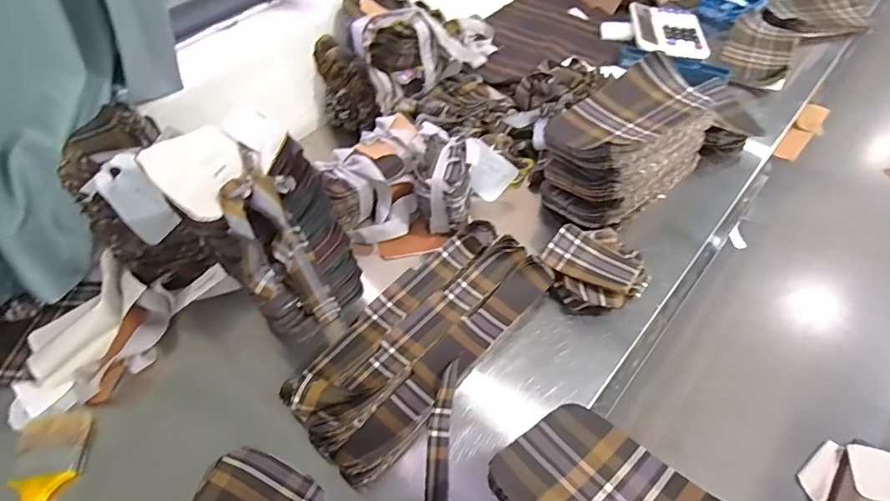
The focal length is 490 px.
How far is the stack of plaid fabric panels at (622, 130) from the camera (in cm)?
77.3
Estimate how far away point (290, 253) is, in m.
0.568
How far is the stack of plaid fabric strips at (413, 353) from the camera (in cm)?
63.9
